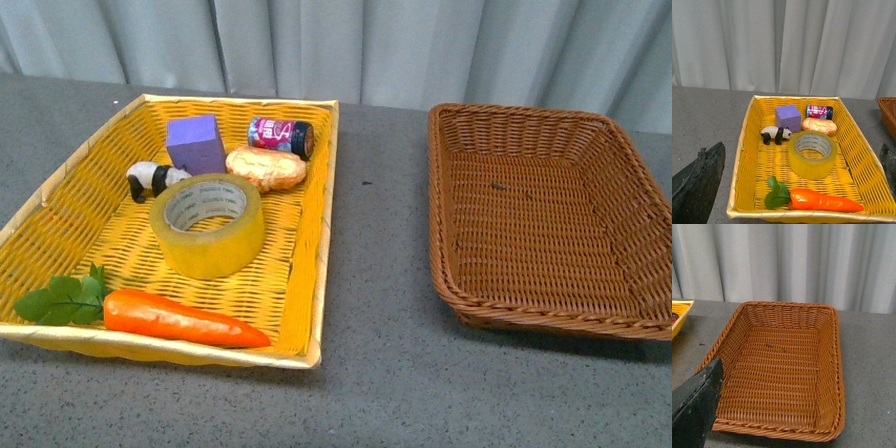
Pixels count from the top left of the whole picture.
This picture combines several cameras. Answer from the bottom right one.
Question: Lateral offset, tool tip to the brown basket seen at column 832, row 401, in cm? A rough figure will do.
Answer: The left-right offset of the brown basket seen at column 832, row 401 with respect to the end effector is 5 centimetres to the right.

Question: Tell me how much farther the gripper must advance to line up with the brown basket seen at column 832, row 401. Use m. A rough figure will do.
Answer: Along the gripper's pointing direction, the brown basket seen at column 832, row 401 lies ahead of the fingertips by 0.16 metres.

